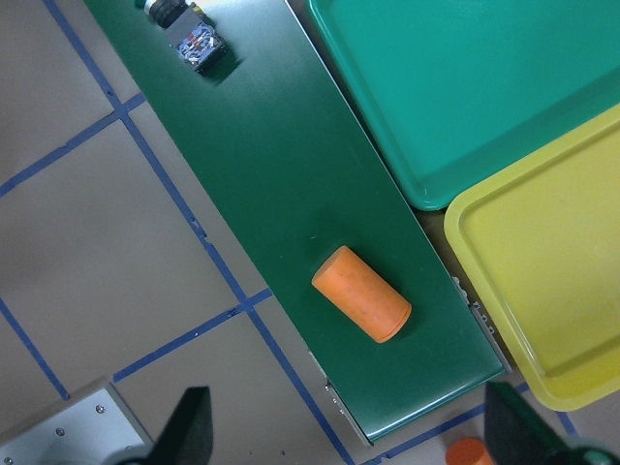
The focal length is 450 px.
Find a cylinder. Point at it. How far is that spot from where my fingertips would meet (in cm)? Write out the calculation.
Where the fingertips would meet: pixel (345, 398), depth ~ 16.0 cm
Cylinder: pixel (345, 280), depth ~ 39.6 cm
Forward = object depth - fingertip depth = 39.6 - 16.0 = 23.6 cm
Right of the fingertips ~ 1.6 cm
Down from the fingertips ~ -1.5 cm
Distance = sqrt(forward**2 + right**2 + down**2) = sqrt(23.6**2 + 1.6**2 + (-1.5)**2) = 23.7 cm
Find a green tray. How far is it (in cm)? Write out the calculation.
Pixel: (265, 130)
Opposite edges: (230, 227), (367, 140)
Span in pixels = sqrt((367 - 230)**2 + (227 - 140)**2) = 162 px
Actual span ~ 14.8 cm
Depth = focal length * actual span / span in pixels = 450 * 14.8 / 162 = 41.1 cm
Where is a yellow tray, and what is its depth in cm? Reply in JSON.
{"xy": [533, 232], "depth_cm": 47.1}
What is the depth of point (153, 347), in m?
0.515
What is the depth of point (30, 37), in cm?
46.4
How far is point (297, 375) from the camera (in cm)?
51.1
